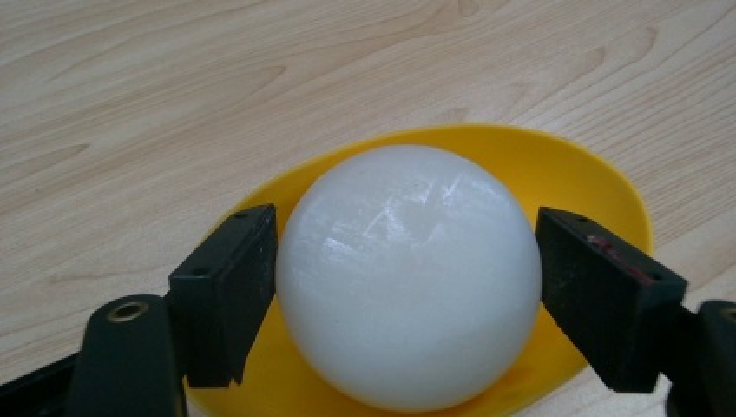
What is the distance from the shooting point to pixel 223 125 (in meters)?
0.176

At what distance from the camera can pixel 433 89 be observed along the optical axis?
0.603 feet

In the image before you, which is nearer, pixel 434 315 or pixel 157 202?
pixel 434 315

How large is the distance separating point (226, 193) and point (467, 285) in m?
0.123

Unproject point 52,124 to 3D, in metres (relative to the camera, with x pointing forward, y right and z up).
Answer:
(0.177, -0.149, 0.040)

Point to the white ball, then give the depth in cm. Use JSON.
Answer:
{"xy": [408, 278], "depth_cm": 7.3}

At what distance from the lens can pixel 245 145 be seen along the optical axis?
6.79 inches

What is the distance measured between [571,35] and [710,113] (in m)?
0.075

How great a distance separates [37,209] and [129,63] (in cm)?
8.3

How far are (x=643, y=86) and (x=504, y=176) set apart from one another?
0.407ft

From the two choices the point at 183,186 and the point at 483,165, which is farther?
the point at 183,186

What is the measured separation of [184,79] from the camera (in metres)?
0.187

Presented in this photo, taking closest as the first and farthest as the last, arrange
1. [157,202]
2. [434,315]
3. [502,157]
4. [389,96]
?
1. [434,315]
2. [502,157]
3. [157,202]
4. [389,96]

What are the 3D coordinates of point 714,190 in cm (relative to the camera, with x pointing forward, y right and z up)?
(16.3, 15.1, 0.8)

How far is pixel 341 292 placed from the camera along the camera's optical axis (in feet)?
0.242

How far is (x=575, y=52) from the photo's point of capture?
0.631 feet

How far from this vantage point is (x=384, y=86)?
18.5 cm

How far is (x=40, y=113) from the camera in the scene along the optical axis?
17.9 cm
